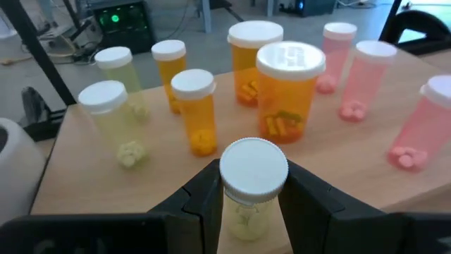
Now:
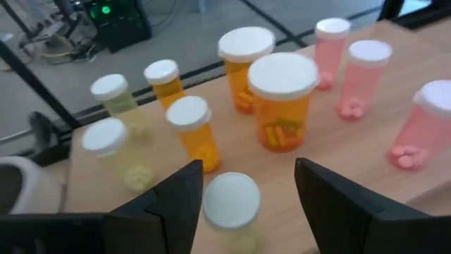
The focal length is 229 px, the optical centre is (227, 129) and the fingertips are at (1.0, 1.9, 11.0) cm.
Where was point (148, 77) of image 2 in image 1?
[154, 51]
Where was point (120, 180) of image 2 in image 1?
[112, 152]
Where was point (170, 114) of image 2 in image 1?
[174, 81]
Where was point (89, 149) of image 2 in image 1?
[84, 103]
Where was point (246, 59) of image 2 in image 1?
[255, 45]
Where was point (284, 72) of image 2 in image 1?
[292, 55]
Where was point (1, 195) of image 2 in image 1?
out of view
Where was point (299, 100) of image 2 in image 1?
[305, 82]
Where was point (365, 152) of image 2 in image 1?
[365, 151]
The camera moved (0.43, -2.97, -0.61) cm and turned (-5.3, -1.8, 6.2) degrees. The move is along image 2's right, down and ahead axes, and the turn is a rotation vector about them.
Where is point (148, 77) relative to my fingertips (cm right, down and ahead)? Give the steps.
Same point in image 1: (154, 51)
Lens distortion: small
Corrected for the turn = (154, 51) rotated by (5.3, 1.8, -6.2) degrees = (150, 36)
Disparity in y = 36 - 77 = -41 px
Pixels from centre = 36 - 129 = -93 px
Depth = (focal length · move down - pixels from centre · move ahead) / disparity = (229 · (-2.97) - (-93) · (-0.61)) / (-41) = (-680.13 - 56.73) / (-41) = -736.86 / (-41) = 18.0 cm
Right of the camera = (x - centre x) · depth / focal length = (148 - 227) · 18.0 / 229 = -6.2 cm
Down from the camera = (y - centre y) · depth / focal length = (77 - 129) · 18.0 / 229 = -4.1 cm
From the fingertips = (right, down, depth) - fingertips = (-6.2, -4.1, 18.0) - (1.0, 1.9, 11.0) = (-7.2, -6.0, 7.0) cm
Would closing now pinch that exact spot? no
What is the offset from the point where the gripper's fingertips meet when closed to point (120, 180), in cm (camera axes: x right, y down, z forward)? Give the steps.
Same point in image 1: (112, 152)
Lens distortion: small
Corrected for the turn = (112, 152) rotated by (5.3, 1.8, -6.2) degrees = (124, 142)
Disparity in y = 142 - 180 = -38 px
Pixels from centre = 142 - 129 = 13 px
Depth = (focal length · move down - pixels from centre · move ahead) / disparity = (229 · (-2.97) - 13 · (-0.61)) / (-38) = (-680.13 - (-7.93)) / (-38) = -672.2 / (-38) = 17.7 cm
Right of the camera = (x - centre x) · depth / focal length = (120 - 227) · 17.7 / 229 = -8.3 cm
Down from the camera = (y - centre y) · depth / focal length = (180 - 129) · 17.7 / 229 = 3.9 cm
From the fingertips = (right, down, depth) - fingertips = (-8.3, 3.9, 17.7) - (1.0, 1.9, 11.0) = (-9.3, 2.0, 6.7) cm
Would closing now pinch that exact spot? no
